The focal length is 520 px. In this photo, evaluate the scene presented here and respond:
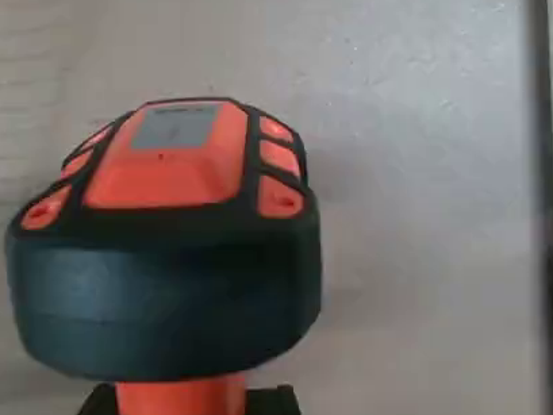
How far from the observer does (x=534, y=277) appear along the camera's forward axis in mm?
242

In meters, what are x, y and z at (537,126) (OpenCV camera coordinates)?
(0.109, -0.034, 0.233)

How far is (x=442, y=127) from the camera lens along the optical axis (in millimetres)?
235

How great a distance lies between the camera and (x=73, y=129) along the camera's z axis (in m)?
0.24

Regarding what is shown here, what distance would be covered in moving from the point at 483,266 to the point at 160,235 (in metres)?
0.20

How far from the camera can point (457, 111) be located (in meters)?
0.23

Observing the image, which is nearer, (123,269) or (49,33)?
(123,269)

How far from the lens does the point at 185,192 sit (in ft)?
0.30

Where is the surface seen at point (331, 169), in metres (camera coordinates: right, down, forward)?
(0.024, -0.017, 0.240)

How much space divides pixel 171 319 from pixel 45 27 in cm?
21.0

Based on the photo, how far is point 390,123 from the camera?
0.774ft

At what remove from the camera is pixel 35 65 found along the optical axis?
0.791ft

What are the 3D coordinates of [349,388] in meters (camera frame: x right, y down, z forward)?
(0.036, 0.089, 0.255)

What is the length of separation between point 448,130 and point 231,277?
0.18 meters

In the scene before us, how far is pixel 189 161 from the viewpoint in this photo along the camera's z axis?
0.10 metres

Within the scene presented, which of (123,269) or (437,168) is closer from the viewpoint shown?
(123,269)

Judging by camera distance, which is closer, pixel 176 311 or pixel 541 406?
pixel 176 311

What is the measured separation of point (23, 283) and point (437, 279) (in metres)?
0.20

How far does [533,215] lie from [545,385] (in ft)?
0.27

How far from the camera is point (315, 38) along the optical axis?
23.3 cm

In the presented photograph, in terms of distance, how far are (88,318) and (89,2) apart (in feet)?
0.66
